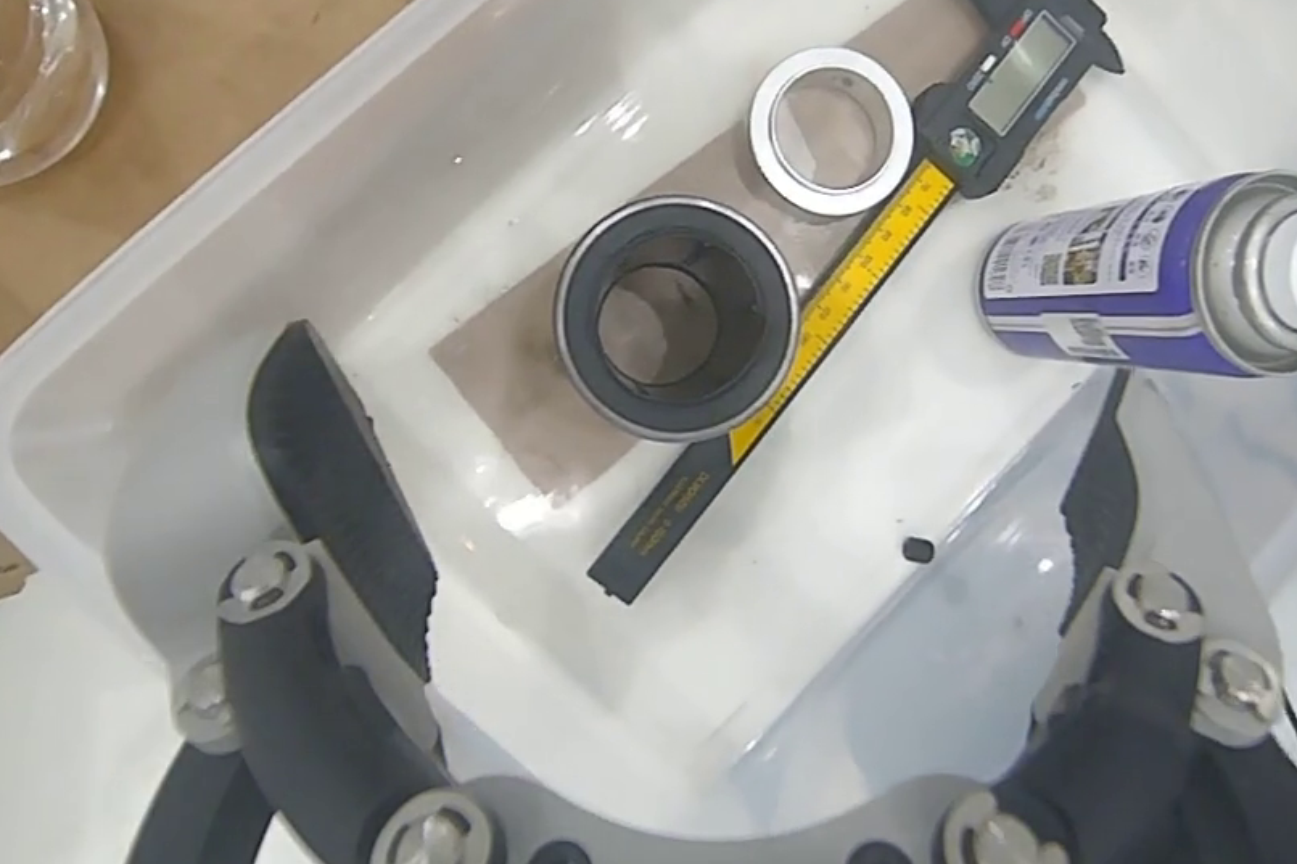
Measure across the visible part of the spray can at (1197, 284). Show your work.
Physical size ≈ 4.0 cm
Edge pixels: (1197, 184), (1197, 370)
Apparent size = 370 - 184 = 186 px
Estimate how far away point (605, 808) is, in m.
0.228
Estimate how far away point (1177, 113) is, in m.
0.257
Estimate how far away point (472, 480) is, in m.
0.223
